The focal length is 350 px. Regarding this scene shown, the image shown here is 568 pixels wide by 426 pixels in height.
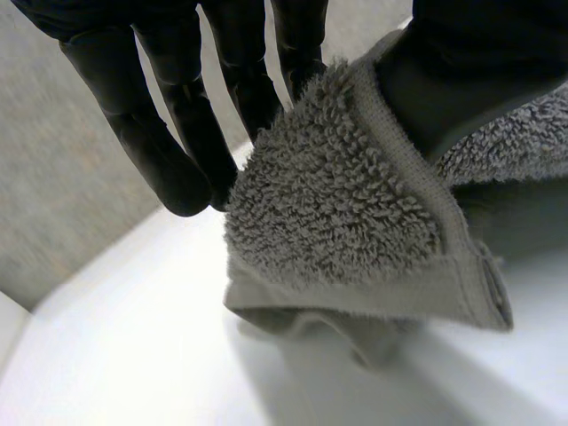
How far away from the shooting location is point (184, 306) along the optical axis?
1.116ft

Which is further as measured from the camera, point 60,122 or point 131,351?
point 60,122

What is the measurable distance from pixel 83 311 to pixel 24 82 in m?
0.38

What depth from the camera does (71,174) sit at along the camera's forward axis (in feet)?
2.02

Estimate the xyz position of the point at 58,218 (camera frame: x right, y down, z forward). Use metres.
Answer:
(-0.408, 0.005, 0.622)

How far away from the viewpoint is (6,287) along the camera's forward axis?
24.27 inches

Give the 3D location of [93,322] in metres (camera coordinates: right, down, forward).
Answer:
(-0.238, 0.133, 0.430)

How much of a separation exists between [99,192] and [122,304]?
303mm

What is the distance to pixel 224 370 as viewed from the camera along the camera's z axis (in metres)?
0.24

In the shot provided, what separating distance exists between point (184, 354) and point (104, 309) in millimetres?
220

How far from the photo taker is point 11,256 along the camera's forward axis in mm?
608

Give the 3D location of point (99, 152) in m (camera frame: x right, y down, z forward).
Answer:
(-0.334, -0.115, 0.624)

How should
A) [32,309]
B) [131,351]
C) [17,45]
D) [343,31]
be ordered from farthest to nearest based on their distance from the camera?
[343,31] > [32,309] > [17,45] > [131,351]

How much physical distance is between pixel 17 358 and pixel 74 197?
27.3cm

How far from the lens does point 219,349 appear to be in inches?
10.38

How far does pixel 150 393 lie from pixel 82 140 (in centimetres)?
50.1

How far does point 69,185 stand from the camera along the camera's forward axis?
61.8 cm

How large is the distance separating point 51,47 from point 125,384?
21.69 inches

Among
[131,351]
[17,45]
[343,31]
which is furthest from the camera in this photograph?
[343,31]

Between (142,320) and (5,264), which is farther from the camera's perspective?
(5,264)

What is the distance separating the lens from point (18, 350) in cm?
50.3

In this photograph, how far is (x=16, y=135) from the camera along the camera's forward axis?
56.9 cm

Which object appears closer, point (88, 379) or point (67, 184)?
point (88, 379)
